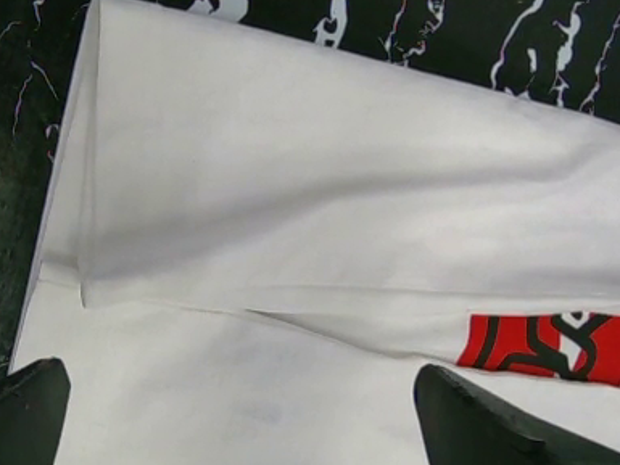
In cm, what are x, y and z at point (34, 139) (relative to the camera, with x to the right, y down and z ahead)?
(-11.3, -3.9, 25.3)

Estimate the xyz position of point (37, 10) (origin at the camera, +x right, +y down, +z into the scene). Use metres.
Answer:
(-0.108, -0.088, 0.249)

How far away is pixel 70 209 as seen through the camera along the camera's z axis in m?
0.259

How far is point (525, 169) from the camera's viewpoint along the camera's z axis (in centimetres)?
34.1

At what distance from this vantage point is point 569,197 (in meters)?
0.351

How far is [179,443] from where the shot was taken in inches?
11.32

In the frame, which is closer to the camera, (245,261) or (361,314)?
(245,261)

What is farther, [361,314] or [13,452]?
[361,314]

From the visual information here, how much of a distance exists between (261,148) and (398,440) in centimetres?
17.0

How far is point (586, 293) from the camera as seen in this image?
1.166 ft

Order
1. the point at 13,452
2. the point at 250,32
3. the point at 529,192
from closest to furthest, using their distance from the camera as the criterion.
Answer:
the point at 13,452 → the point at 250,32 → the point at 529,192

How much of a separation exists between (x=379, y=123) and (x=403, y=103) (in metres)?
0.015

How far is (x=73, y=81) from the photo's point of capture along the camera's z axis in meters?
0.256

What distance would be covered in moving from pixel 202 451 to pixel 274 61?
0.604ft

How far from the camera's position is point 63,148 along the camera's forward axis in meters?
0.257

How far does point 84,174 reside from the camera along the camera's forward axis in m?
0.259

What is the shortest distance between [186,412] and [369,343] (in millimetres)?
99

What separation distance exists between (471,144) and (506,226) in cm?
4.8

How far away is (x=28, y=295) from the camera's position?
0.255 m

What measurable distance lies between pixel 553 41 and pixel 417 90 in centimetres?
8.3

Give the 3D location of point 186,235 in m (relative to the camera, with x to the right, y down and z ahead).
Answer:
(-0.055, 0.002, 0.277)

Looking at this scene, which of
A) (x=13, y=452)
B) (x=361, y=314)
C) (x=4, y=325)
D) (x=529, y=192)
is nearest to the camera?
(x=13, y=452)
